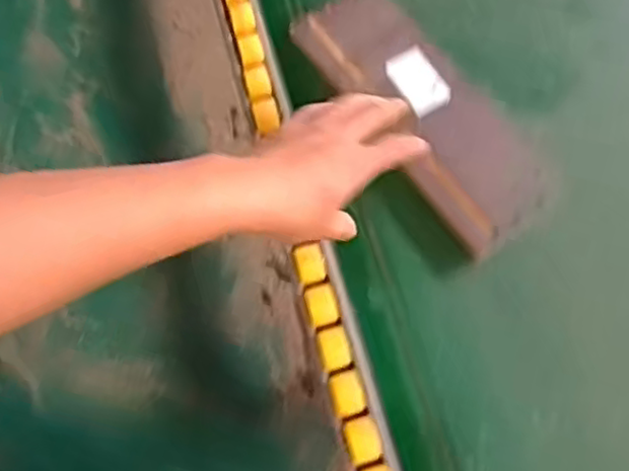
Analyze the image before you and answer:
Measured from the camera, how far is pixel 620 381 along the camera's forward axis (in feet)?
2.082

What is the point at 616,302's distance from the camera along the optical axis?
659mm

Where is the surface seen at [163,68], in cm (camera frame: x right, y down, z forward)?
(-35.3, -39.2, 161.0)

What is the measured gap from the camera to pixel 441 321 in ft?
2.028

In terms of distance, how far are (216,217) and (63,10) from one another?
1.455 m

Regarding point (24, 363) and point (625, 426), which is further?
point (24, 363)

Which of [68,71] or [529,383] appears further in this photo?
[68,71]

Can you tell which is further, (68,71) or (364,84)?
(68,71)

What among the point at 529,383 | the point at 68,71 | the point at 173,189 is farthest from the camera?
the point at 68,71

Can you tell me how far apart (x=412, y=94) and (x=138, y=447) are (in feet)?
3.348

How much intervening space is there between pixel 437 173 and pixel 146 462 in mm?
1010

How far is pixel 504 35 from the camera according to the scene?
0.710 metres

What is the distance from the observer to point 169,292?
143.8 centimetres

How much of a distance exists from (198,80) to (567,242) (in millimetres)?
1121

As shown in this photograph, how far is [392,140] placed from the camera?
548mm

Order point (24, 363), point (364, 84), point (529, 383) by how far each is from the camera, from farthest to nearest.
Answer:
1. point (24, 363)
2. point (364, 84)
3. point (529, 383)

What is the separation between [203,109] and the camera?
159.2 centimetres

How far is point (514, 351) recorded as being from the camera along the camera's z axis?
2.019 feet

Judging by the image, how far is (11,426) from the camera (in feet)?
4.479

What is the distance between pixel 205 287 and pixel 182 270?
0.191 feet

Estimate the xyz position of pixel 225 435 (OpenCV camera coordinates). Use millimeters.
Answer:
(-174, 390, 1409)

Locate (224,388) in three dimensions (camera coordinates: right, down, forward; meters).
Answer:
(-0.179, 0.303, 1.422)

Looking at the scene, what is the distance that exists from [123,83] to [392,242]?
1131mm
